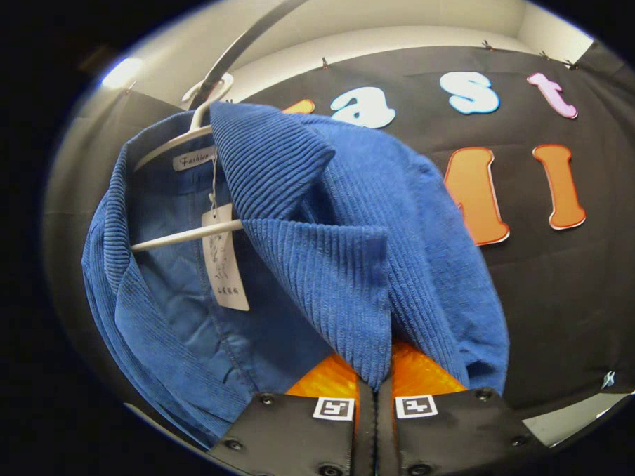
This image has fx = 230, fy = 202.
distance from camera to the surface at column 450, row 140: 50.7 cm
the surface at column 471, row 274 z distance from camera: 12.3 cm
camera-to-surface at column 389, row 87 distance: 61.0 cm
